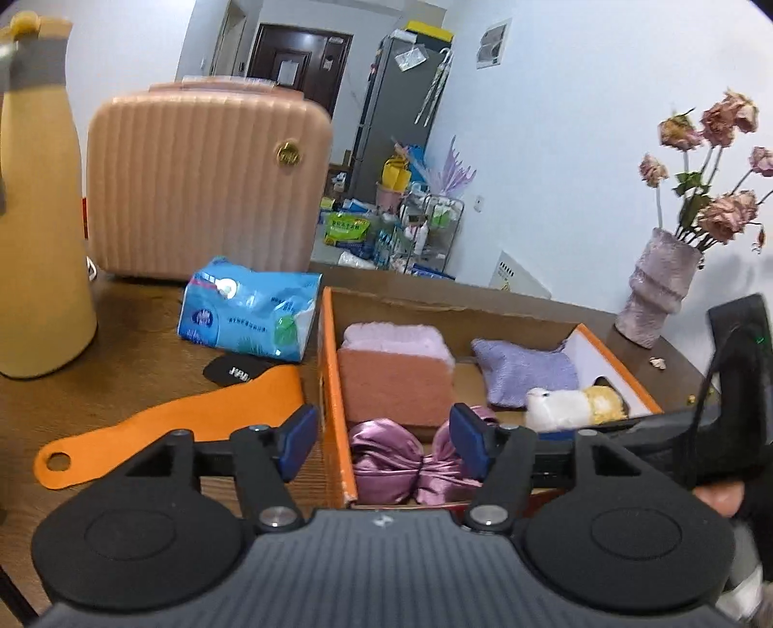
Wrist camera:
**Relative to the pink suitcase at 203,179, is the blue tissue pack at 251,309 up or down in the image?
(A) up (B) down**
B

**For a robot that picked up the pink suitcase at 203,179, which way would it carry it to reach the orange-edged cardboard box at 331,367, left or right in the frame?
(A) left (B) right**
B

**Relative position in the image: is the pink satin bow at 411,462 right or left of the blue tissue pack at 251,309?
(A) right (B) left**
A

